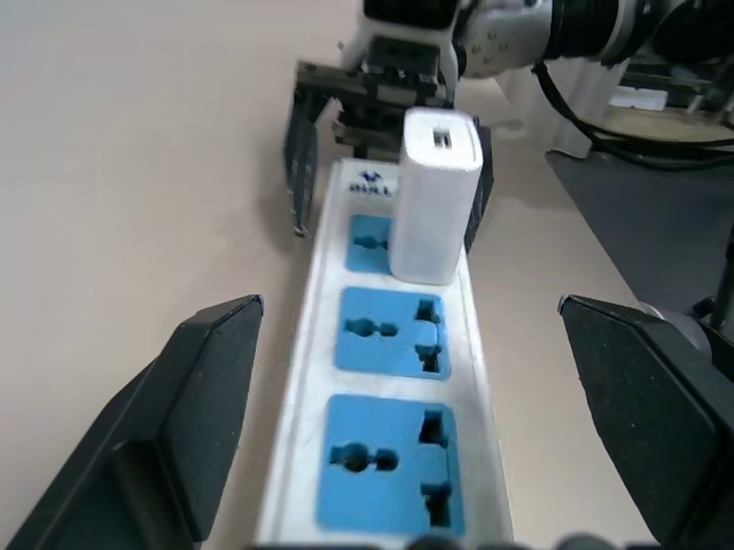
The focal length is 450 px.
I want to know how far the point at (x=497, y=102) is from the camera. Approximately 38.5 centimetres
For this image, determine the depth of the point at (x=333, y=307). Approximately 14.4 centimetres
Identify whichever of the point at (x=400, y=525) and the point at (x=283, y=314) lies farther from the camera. The point at (x=283, y=314)
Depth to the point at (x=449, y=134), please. Approximately 14.1 centimetres
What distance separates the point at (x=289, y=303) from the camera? Approximately 19.9 centimetres
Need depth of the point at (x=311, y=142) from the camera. Approximately 21.2 centimetres
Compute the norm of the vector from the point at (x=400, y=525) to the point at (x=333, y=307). Approximately 6.7 centimetres
